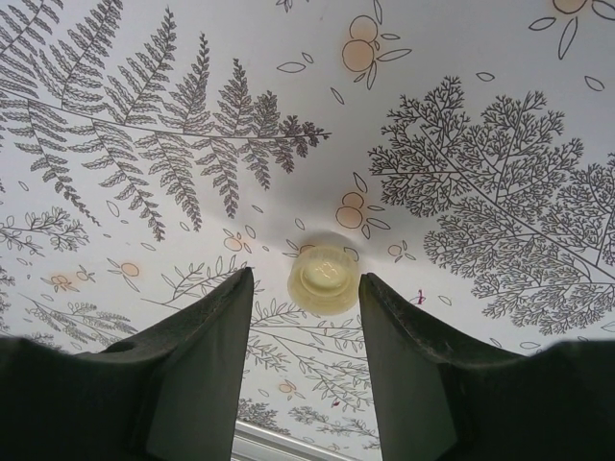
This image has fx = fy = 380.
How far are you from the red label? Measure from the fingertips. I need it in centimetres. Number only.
Not in view.
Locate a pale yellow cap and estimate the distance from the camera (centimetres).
x=325, y=280, 16.0cm
